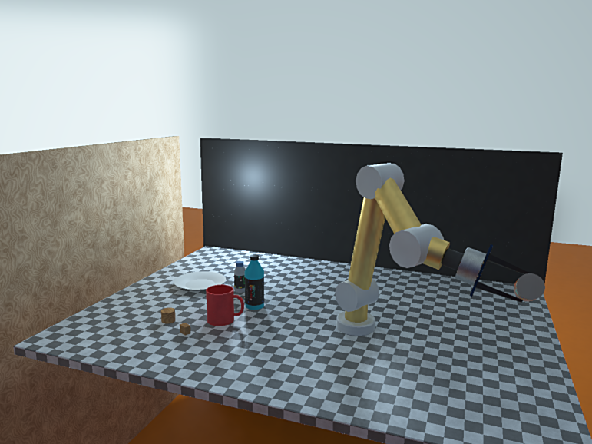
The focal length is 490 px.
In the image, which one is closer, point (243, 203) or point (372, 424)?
point (372, 424)

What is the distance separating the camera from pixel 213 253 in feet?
7.544

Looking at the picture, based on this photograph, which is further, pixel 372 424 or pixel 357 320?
pixel 357 320

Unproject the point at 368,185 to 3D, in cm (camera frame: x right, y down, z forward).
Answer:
(20.0, -10.1, 136.4)

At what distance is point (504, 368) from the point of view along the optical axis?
1.329m

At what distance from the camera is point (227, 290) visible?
1.613 m

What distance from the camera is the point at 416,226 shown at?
1220mm

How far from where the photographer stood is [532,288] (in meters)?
1.056

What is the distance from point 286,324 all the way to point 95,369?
22.37 inches

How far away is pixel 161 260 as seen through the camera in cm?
230.7

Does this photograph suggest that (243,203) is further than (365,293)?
Yes

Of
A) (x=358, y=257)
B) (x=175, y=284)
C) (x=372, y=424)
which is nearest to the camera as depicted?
(x=372, y=424)

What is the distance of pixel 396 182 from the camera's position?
4.494 ft

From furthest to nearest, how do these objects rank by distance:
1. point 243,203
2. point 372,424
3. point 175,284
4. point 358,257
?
point 243,203 > point 175,284 > point 358,257 > point 372,424

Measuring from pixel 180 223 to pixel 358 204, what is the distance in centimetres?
90.1

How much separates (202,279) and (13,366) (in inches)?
27.09

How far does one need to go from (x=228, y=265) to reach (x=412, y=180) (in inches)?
33.65

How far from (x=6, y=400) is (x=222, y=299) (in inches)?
30.27

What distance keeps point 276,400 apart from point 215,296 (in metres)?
0.457

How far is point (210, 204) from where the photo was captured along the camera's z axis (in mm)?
2348

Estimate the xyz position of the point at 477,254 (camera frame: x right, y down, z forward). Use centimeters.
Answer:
(42.1, 7.6, 114.4)

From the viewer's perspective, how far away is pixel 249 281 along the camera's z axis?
5.448ft

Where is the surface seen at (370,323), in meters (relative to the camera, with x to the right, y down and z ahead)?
(0.228, 0.311, 1.508)
